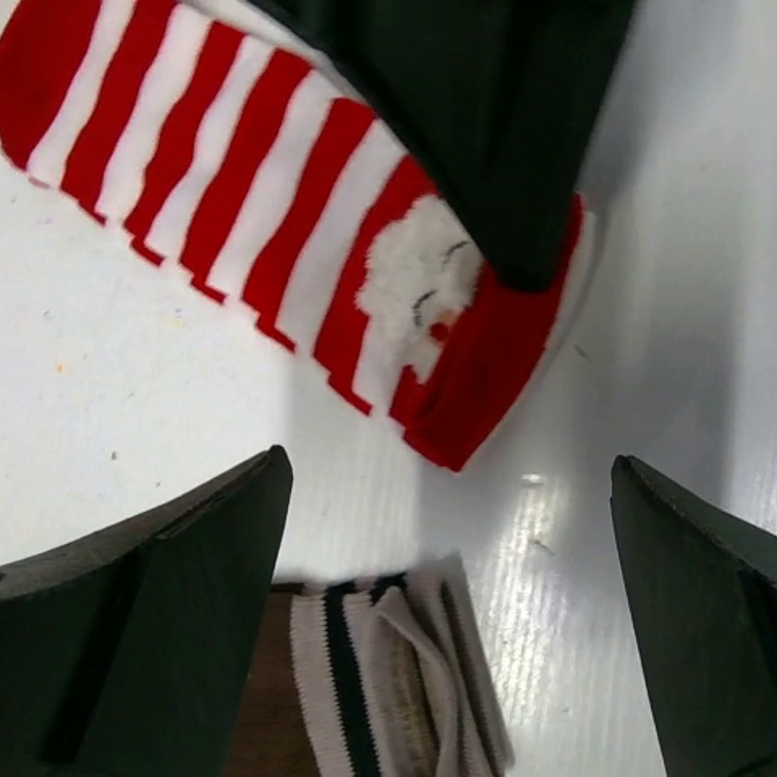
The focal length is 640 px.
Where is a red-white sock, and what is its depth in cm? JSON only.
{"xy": [204, 141], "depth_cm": 22.5}
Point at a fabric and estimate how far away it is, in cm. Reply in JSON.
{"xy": [399, 703], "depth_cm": 18.5}
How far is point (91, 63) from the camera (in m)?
0.239
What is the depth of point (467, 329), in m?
0.177
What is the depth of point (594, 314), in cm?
18.5
